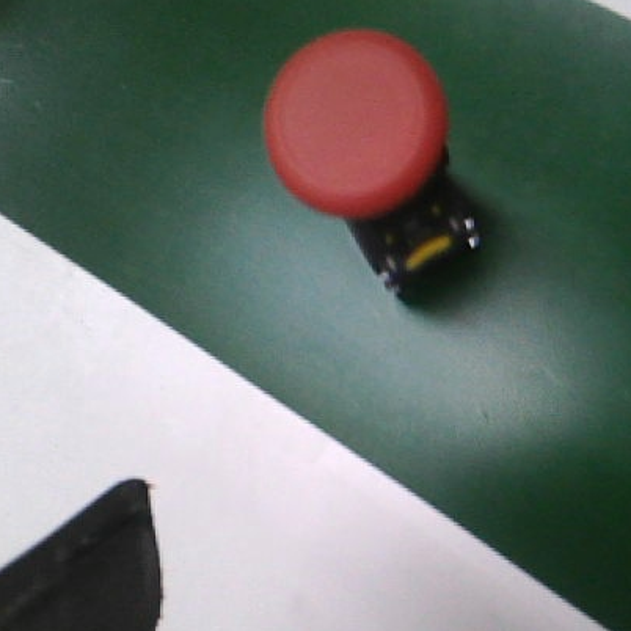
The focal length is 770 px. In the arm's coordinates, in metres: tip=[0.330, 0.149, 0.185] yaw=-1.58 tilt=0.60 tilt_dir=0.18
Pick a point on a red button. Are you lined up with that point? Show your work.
Red button: at (364, 134)
Where the gripper would land if lowered straight down: (469, 517)
Error right in the image ~ -0.012 m
Error up in the image ~ 0.073 m
Image right, in the arm's axes = (cos(yaw), sin(yaw)) = (cos(-1.58), sin(-1.58)) = (-0.009, -1.000)
Image up, in the arm's axes = (-sin(yaw), cos(yaw)) = (1.000, -0.009)
Move = error right * image right + error up * image up = -0.012 * (-0.009, -1.000) + 0.073 * (1.000, -0.009) = (0.073, 0.011) m
New position = tip + move = (0.330, 0.149) + (0.073, 0.011) = (0.403, 0.160) m
Distance to move = sqrt(0.073**2 + 0.011**2) = 0.074 m
Lined up (within 0.02 m)? 0.074 >= 0.02, so no
